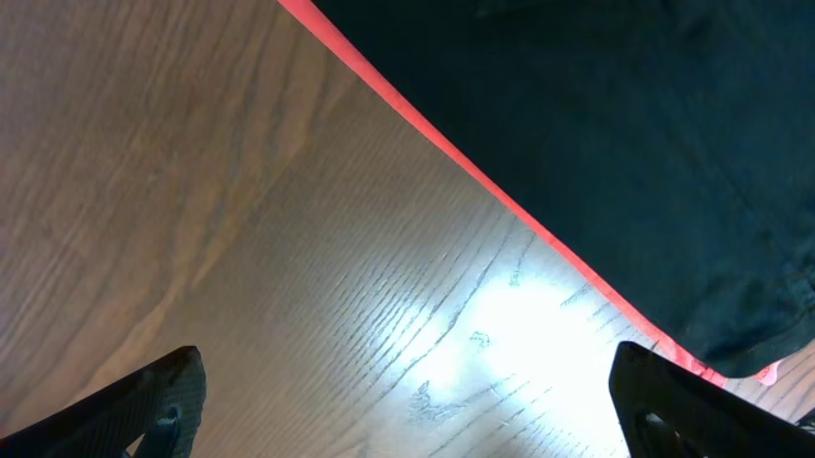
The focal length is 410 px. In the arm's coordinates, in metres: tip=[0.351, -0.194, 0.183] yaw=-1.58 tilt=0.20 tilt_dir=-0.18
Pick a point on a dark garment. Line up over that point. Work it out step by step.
Dark garment: at (627, 107)
Where the gripper would land: (395, 214)
Offset right in the picture ≈ 0.147 m
Offset up in the picture ≈ 0.072 m
Picture right, in the arm's axes = (cos(yaw), sin(yaw)) = (cos(-1.58), sin(-1.58)) = (-0.009, -1.000)
Picture up, in the arm's axes = (-sin(yaw), cos(yaw)) = (1.000, -0.009)
Move = offset right × picture right + offset up × picture up = 0.147 × (-0.009, -1.000) + 0.072 × (1.000, -0.009) = (0.071, -0.148) m
Goal = tip + move = (0.351, -0.194) + (0.071, -0.148) = (0.422, -0.342) m
Distance to move = √(0.071² + (-0.148)²) = 0.164 m
Lined up before moving (within 0.02 m)? 0.164 ≥ 0.02, so no
